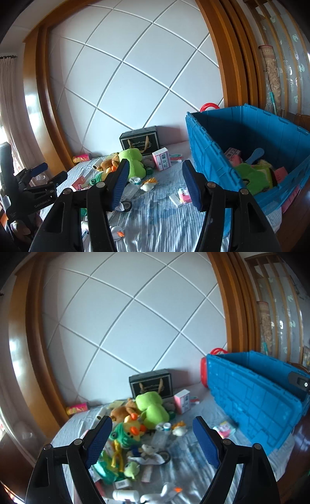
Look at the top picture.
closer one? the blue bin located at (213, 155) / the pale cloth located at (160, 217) The blue bin.
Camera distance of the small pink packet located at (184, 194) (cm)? Roughly 44.4 cm.
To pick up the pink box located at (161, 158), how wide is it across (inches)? I'd estimate 3.7 in.
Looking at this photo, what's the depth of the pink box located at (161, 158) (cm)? Estimated at 67.0 cm.
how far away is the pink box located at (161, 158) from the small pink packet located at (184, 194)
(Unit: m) About 0.264 m.
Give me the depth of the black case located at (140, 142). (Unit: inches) Somewhere near 33.6 in.
